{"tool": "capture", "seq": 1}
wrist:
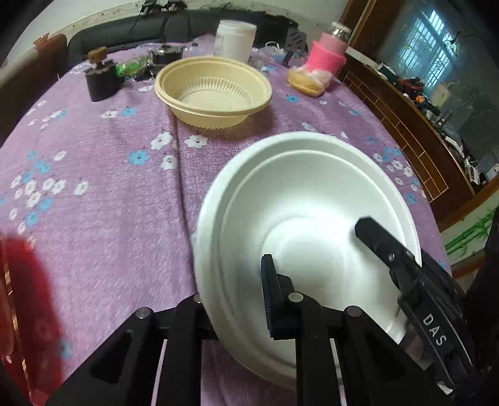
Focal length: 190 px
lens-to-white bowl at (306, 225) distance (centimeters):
14.8
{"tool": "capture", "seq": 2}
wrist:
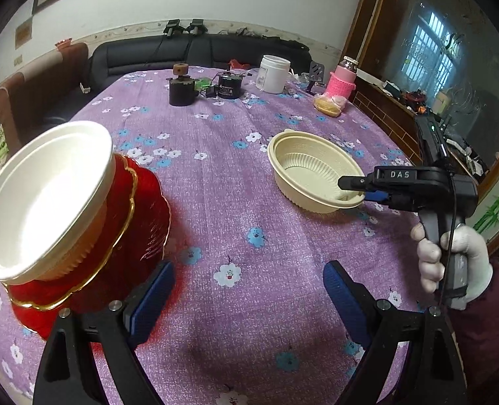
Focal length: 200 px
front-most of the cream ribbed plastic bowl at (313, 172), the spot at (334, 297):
spot at (334, 297)
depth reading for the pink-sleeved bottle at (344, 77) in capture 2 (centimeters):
47.3
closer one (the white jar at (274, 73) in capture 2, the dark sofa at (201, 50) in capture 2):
white jar
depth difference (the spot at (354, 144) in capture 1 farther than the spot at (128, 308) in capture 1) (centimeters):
17.4
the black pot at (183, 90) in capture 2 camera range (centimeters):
36.0
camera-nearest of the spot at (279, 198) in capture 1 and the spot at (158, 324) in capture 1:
spot at (158, 324) in capture 1
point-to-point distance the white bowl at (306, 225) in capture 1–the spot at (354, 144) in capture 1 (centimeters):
22.7
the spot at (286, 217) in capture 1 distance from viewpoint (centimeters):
14.3
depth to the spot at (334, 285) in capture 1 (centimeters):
13.4
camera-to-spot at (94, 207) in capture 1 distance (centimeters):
13.4
